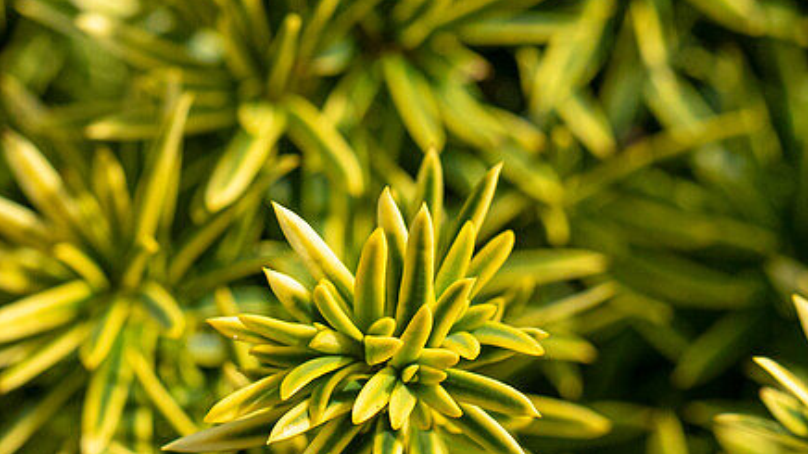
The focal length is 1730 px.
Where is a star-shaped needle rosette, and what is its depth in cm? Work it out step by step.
Location: (384, 356)
Opposite edges: (173, 449), (512, 241)
Apparent size = √((512 − 173)² + (449 − 241)²) = 398 px
True size ≈ 3.8 cm
Distance = focal length × true size / apparent size = 1730 × 3.8 / 398 = 16.5 cm
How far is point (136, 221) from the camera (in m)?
0.20
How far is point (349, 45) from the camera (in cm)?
20.3
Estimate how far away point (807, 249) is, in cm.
22.6
